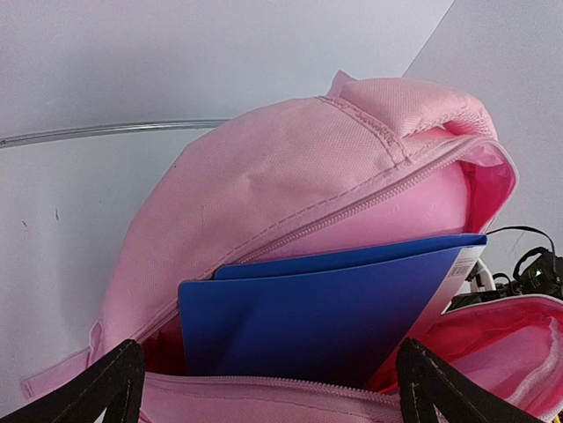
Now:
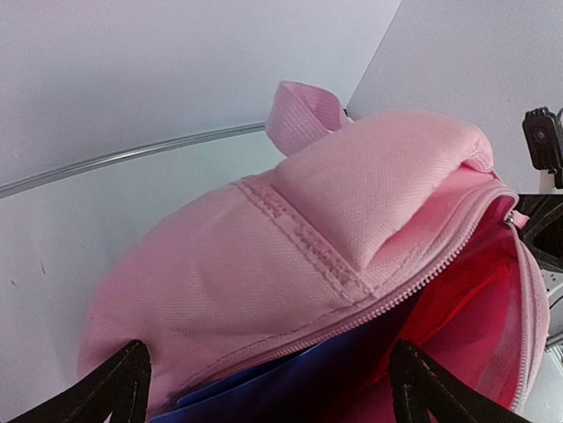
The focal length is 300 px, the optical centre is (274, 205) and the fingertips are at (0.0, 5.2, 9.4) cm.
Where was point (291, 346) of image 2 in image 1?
[333, 217]
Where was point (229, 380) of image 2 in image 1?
[264, 266]
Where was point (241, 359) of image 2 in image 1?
[285, 232]
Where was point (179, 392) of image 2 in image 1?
[218, 266]
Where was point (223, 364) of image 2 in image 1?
[267, 236]
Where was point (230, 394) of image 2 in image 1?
[263, 282]
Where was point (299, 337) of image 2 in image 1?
[344, 206]
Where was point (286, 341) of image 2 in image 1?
[332, 209]
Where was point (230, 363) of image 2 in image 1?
[273, 236]
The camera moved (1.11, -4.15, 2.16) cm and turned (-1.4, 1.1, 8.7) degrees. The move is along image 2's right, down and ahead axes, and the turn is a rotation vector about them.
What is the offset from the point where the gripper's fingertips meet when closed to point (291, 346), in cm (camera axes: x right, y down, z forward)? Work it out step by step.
Same point in image 1: (333, 217)
Lens distortion: large, but it has little effect on this depth
With the camera's turn undone = (333, 217) rotated by (1.4, -1.1, -8.7) degrees = (328, 201)
Disparity in y = 201 - 346 = -145 px
Pixels from centre = 201 - 205 = -4 px
Depth = (focal length · move down - pixels from centre · move ahead) / disparity = (300 · (-4.15) - (-4) · 2.16) / (-145) = (-1245 - (-8.64)) / (-145) = -1236.36 / (-145) = 8.5 cm
Right of the camera ≈ 0.5 cm
Down from the camera ≈ 4.3 cm
Offset = (right, down, depth) - fingertips = (0.5, 4.3, 8.5) - (0.0, 5.2, 9.4) = (0.5, -0.9, -0.9) cm
Is that point where the fingertips would close? maybe
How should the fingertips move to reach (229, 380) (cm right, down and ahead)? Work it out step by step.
Same point in image 1: (264, 266)
Lens distortion: too large to triangulate
Depth ≈ 8.9 cm
Right of the camera ≈ -1.5 cm
Down from the camera ≈ 5.9 cm
Offset = (right, down, depth) - fingertips = (-1.5, 5.9, 8.9) - (0.0, 5.2, 9.4) = (-1.5, 0.7, -0.5) cm
Is that point where the fingertips would close? yes
